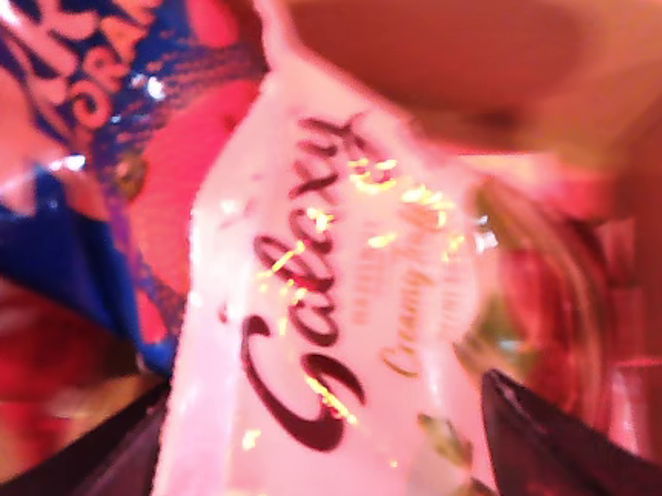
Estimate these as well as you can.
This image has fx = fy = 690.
The range from the camera to the white Galaxy bag near (329, 360) is fourteen centimetres.
The range from the camera to the spot at pixel (424, 310) is fifteen centimetres.
The range from the camera to the spot at pixel (407, 479) is fourteen centimetres.
